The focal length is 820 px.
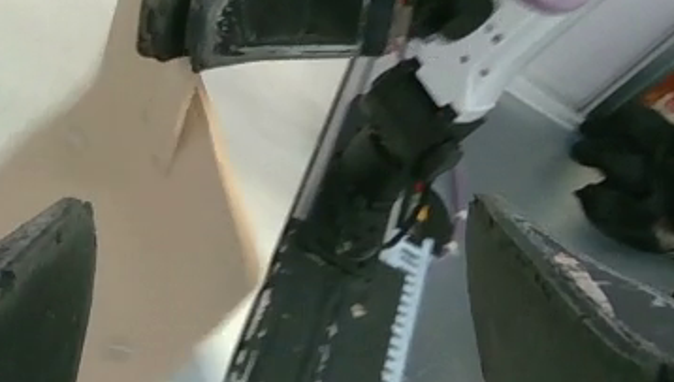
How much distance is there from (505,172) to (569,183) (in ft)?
0.30

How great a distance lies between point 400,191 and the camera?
69.7 centimetres

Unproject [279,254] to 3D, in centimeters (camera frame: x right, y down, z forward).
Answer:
(-4.7, 5.0, 66.2)

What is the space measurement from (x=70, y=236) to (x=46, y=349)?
2.0 centimetres

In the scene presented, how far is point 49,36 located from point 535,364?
0.62m

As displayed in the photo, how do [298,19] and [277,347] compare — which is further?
[277,347]

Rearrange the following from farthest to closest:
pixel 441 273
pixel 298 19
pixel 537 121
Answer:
1. pixel 537 121
2. pixel 441 273
3. pixel 298 19

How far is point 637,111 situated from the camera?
0.93 meters

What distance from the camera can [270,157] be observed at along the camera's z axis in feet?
2.34

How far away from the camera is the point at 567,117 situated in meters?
0.98

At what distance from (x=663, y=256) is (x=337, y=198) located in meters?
0.42

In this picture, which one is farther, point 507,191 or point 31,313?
point 507,191

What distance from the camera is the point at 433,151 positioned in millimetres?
647

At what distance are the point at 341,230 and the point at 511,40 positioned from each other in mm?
210

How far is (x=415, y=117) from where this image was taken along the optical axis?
0.63 meters

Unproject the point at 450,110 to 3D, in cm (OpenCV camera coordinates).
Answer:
(8.5, -6.2, 62.0)

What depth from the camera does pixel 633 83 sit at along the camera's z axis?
941 mm

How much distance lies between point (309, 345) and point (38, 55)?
31.4 cm

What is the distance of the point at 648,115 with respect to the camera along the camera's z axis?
3.049ft

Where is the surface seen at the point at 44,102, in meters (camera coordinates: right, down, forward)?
(-0.228, -0.069, 0.617)

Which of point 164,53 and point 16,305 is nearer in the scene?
point 16,305

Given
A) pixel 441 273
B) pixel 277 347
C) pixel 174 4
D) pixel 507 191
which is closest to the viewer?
pixel 174 4

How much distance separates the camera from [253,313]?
0.62m
